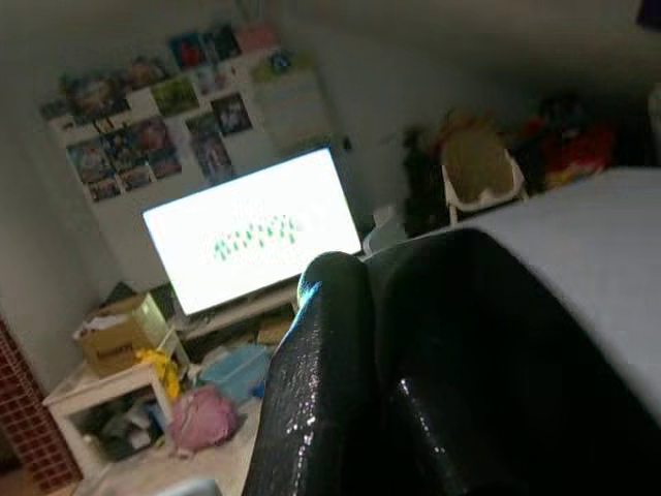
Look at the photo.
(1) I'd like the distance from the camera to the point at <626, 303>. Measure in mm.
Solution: approximately 451 millimetres
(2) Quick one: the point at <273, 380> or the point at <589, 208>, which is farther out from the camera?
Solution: the point at <589, 208>
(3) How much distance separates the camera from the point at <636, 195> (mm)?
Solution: approximately 821 millimetres
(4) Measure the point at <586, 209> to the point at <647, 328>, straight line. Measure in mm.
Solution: approximately 503 millimetres
